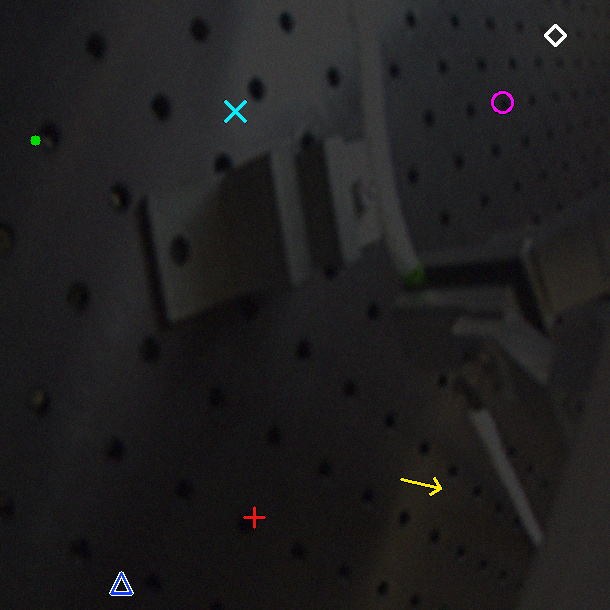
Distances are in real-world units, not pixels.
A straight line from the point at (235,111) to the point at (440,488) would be 0.153 meters long.
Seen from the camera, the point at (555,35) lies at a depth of 0.297 meters.
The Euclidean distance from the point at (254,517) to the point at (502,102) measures 0.211 meters.
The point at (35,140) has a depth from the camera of 0.120 meters.
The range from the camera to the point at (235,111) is 0.157 meters.
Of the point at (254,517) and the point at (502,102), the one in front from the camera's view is the point at (254,517).
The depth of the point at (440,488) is 0.221 meters.
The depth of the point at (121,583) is 0.135 meters.
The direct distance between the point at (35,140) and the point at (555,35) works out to 0.319 meters.
